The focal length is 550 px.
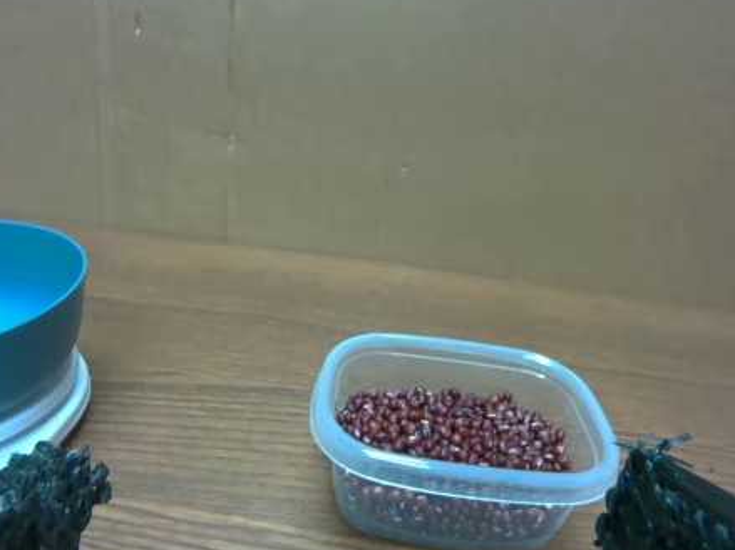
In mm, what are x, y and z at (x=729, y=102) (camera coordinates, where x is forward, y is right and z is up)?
(538, 356, 170)

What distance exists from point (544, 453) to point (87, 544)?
0.802 feet

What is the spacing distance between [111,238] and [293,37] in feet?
0.985

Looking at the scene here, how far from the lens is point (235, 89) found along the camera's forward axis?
22.29 inches

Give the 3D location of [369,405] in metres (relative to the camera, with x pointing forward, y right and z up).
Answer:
(0.329, 0.001, -0.079)

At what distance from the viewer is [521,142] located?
0.569m

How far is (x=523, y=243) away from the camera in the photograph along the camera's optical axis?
24.17 inches

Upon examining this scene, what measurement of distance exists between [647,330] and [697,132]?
0.206 m

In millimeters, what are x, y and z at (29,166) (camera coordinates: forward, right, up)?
(616, -391, 126)

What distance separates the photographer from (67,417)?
0.321 meters

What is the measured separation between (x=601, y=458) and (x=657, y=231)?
0.406 meters

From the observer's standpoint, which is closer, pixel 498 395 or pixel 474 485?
pixel 474 485

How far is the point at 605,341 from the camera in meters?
0.526

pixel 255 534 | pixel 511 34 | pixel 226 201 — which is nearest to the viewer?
pixel 255 534

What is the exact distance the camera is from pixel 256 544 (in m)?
0.283

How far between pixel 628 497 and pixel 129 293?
49.0 centimetres

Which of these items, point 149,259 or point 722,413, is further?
point 149,259

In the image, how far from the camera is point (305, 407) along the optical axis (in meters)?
0.386

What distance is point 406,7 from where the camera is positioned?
0.523 metres

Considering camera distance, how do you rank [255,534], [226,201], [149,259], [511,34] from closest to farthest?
[255,534], [511,34], [149,259], [226,201]

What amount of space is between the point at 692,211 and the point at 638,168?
0.080m

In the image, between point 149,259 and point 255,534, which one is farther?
point 149,259

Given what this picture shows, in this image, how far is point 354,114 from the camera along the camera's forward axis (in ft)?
1.865
